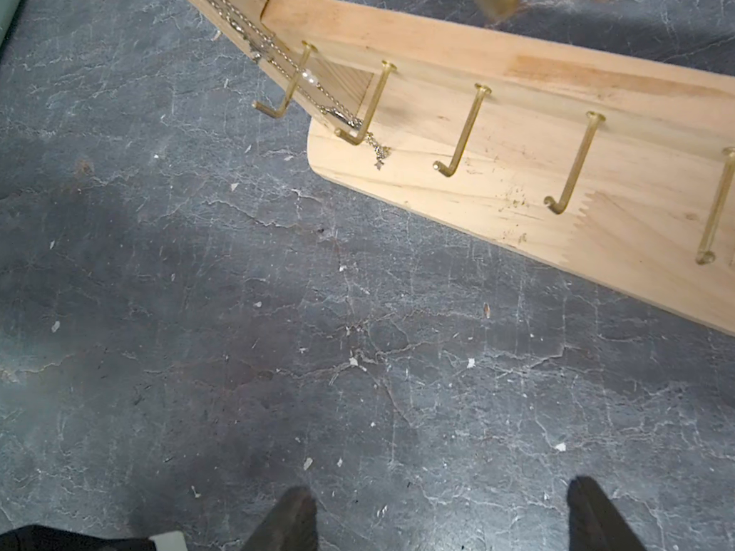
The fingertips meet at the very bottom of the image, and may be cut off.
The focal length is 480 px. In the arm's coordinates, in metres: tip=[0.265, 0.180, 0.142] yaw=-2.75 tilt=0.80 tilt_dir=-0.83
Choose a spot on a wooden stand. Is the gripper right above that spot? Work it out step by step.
Wooden stand: pixel (679, 183)
Where the gripper would land: (538, 455)
Gap right in the image ≈ 0.070 m
Gap up in the image ≈ 0.111 m
Image right, in the arm's axes = (cos(yaw), sin(yaw)) = (cos(-2.75), sin(-2.75)) = (-0.924, -0.382)
Image up, in the arm's axes = (-sin(yaw), cos(yaw)) = (0.382, -0.924)
Move = gap right × image right + gap up × image up = 0.070 × (-0.924, -0.382) + 0.111 × (0.382, -0.924) = (-0.022, -0.129) m
New position = tip + move = (0.265, 0.180) + (-0.022, -0.129) = (0.243, 0.051) m
Length of the move = √((-0.022)² + (-0.129)²) = 0.131 m
Lined up (within 0.02 m)? 0.131 ≥ 0.02, so no
